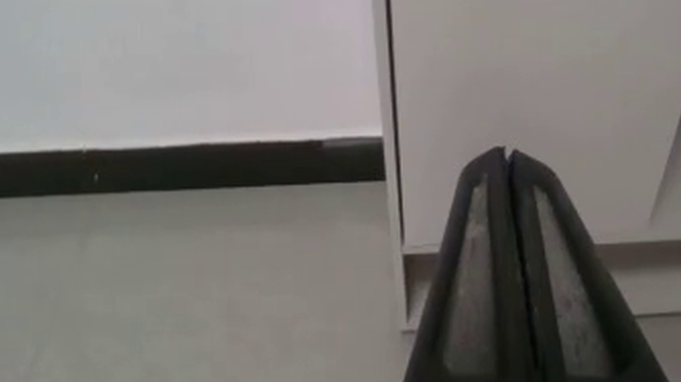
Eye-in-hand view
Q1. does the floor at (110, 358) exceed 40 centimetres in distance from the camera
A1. yes

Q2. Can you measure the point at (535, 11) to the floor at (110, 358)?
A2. 50.5 centimetres

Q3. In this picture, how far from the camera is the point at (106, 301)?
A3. 71.6 centimetres

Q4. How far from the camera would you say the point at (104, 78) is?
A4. 73.5 centimetres

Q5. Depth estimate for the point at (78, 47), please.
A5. 71.4 centimetres

